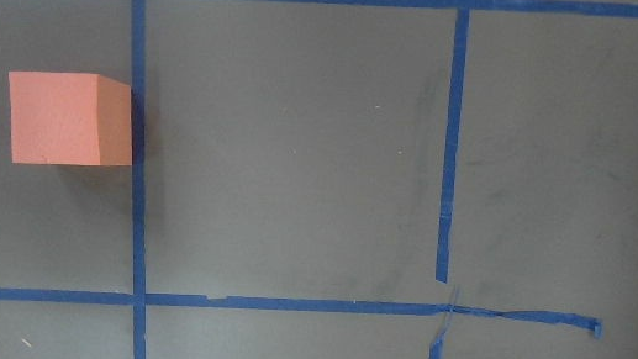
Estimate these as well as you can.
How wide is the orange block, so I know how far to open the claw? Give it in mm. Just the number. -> 79
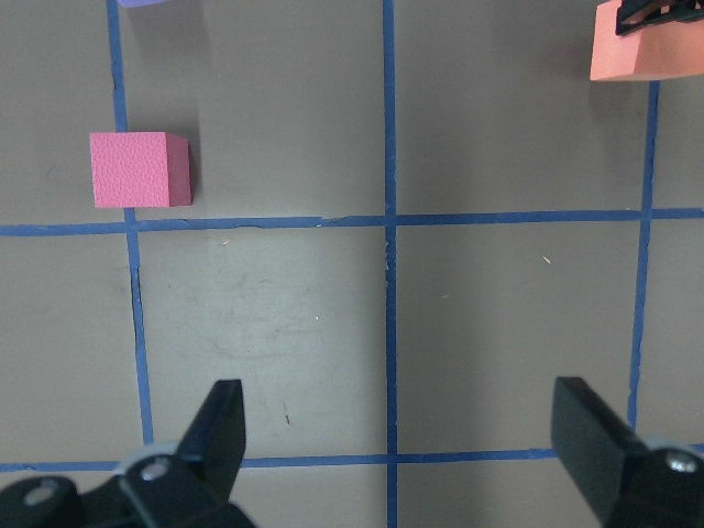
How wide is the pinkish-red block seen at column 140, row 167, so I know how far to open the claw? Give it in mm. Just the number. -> 75
